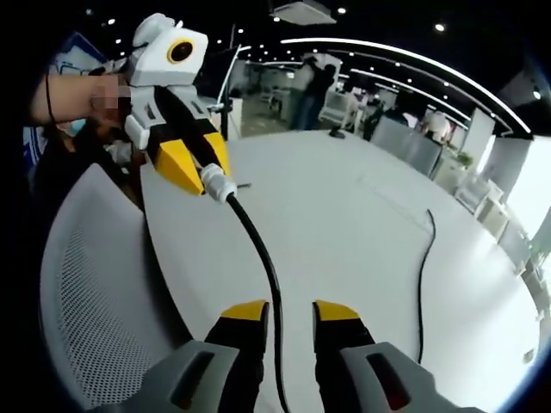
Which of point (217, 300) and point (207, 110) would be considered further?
point (217, 300)

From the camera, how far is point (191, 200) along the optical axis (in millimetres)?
365

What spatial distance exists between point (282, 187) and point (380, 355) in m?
0.428

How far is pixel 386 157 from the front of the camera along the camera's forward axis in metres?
0.880

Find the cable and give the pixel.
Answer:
(258, 249)

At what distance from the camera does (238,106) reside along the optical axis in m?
1.743

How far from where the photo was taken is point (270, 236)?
0.329 meters

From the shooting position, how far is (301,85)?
2.884m

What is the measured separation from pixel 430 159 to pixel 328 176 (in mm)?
827

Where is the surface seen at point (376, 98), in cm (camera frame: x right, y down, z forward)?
(203.7, -253.3, 301.8)

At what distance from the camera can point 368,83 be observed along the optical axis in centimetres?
274.4

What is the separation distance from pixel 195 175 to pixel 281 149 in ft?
1.906

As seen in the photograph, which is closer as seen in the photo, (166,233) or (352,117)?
(166,233)

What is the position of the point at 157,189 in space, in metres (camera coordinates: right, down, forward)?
(-0.318, -0.061, 0.376)

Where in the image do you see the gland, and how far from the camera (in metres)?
(219, 184), 0.118 metres

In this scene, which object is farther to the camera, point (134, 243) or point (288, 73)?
point (288, 73)

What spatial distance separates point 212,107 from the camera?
520 millimetres

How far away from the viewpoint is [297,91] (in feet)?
9.866

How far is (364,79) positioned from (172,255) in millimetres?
4121
